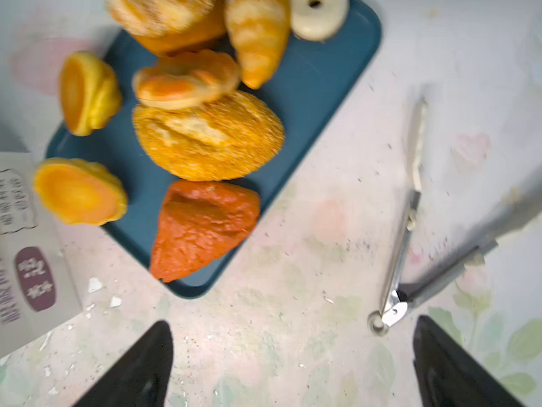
How much more forward travel do the fingers need to be level with the tray at (318, 86) (cm)?

around 27.7 centimeters

The tray at (318, 86) is on the left or the right of the end effector?

right

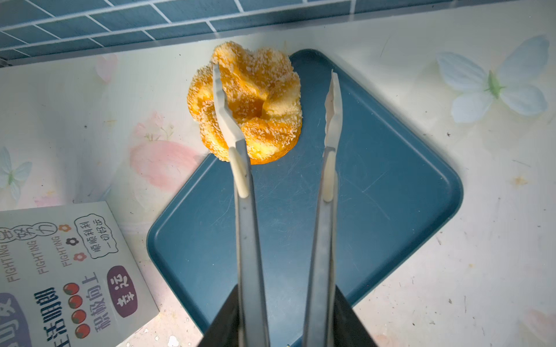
How much more forward travel do the fingers need to be level with the sugar-dusted cake at (250, 102) (cm)?

around 14.5 centimeters

The sugar-dusted cake at (250, 102) is on the left or the right of the end effector?

left

